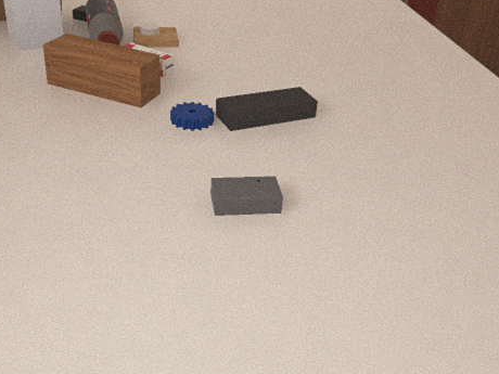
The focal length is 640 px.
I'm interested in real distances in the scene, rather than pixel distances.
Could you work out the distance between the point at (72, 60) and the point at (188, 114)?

16.5 cm.

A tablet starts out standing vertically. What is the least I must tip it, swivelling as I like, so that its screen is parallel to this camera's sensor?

33 degrees.

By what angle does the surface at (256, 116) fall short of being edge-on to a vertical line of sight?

1 degree.

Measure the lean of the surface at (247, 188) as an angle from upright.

90 degrees.

